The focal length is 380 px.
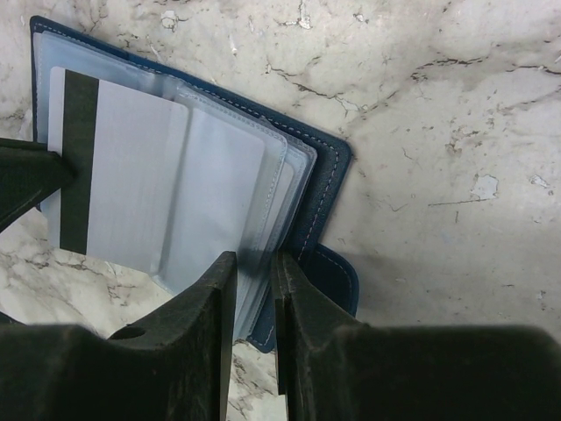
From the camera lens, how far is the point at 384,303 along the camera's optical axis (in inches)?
5.61

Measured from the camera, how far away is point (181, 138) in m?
0.151

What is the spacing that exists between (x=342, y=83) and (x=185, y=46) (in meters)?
0.067

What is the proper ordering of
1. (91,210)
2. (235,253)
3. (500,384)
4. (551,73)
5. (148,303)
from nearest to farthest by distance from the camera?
(500,384) < (551,73) < (235,253) < (91,210) < (148,303)

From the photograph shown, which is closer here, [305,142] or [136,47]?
[305,142]

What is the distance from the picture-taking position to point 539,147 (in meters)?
0.105

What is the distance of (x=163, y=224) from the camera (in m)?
0.168

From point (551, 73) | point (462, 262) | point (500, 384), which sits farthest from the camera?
point (462, 262)

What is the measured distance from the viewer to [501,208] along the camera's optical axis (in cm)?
11.4

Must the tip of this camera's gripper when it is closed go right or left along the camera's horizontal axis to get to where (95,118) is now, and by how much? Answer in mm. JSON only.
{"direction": "left", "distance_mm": 63}

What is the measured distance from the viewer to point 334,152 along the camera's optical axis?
13.1 centimetres

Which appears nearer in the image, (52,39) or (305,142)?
(305,142)

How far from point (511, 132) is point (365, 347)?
0.100 m

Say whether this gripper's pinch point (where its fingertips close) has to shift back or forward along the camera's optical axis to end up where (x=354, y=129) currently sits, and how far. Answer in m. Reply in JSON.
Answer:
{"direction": "back", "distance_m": 0.021}

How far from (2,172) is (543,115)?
18.4cm

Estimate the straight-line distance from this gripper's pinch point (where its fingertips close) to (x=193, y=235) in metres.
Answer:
0.031

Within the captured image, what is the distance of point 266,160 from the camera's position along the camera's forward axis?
0.136m

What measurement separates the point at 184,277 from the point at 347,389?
14.9 centimetres

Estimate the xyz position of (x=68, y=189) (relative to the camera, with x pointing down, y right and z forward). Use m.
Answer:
(-0.009, -0.092, 0.163)

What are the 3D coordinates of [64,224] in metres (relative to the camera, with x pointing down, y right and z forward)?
(0.006, -0.099, 0.171)

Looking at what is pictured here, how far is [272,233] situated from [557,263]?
3.54 inches

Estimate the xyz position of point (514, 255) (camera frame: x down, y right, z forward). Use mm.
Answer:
(14, 71, 116)

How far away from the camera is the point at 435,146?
0.385 feet

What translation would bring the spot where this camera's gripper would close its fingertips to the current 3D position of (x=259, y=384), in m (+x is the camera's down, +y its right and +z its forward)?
(0.068, -0.001, 0.041)

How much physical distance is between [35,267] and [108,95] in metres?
0.182

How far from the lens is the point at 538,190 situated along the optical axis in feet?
0.355

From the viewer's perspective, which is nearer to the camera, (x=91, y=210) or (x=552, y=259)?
(x=552, y=259)
